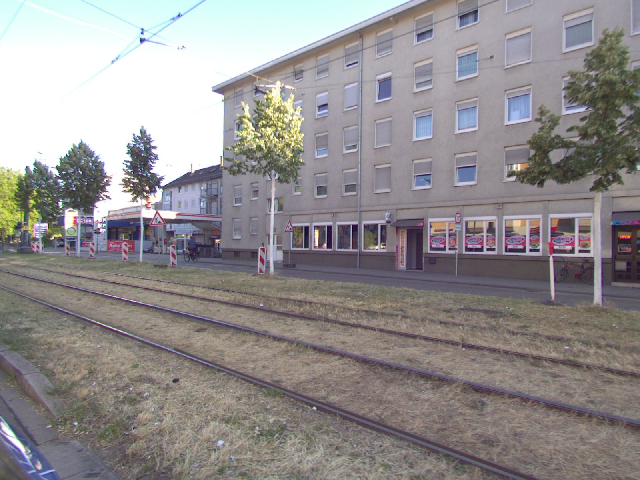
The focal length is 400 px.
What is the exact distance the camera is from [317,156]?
27458 millimetres

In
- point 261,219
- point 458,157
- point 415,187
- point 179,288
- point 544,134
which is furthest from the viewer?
point 261,219

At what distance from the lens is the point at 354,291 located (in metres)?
10.6

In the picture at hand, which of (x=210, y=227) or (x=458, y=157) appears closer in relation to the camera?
(x=458, y=157)

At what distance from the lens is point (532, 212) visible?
18358mm

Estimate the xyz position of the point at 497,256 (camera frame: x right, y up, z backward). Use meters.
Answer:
(8.69, -0.78, -19.32)

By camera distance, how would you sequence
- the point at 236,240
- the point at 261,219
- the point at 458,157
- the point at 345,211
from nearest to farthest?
the point at 458,157 → the point at 345,211 → the point at 261,219 → the point at 236,240

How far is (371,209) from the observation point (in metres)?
24.3

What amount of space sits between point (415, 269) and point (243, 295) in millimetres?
13779

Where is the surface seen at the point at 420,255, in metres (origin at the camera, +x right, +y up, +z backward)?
(6.38, -0.95, -25.21)

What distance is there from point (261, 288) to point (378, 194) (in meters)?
13.7

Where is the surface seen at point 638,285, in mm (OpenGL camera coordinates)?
(12284, -1724, -15067)

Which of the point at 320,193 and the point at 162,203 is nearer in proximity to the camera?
the point at 320,193

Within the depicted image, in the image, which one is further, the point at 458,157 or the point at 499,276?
the point at 458,157

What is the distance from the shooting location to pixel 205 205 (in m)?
64.9

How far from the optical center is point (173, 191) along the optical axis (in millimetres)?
72922

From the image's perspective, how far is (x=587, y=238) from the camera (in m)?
17.0

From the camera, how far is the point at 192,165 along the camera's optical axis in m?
74.8

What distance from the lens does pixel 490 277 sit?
18.4 meters

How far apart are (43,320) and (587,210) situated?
19215 millimetres

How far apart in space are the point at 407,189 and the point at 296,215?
9.10m

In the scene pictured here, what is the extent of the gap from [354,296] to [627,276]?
13368 mm

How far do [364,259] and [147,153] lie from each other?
13.8 meters
